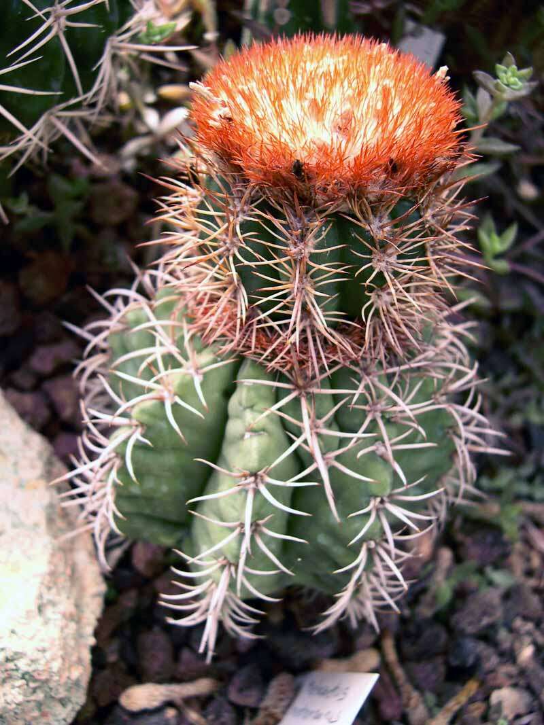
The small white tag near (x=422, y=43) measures 0.6 in across.
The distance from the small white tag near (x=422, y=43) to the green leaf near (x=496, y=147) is 2.2 in.
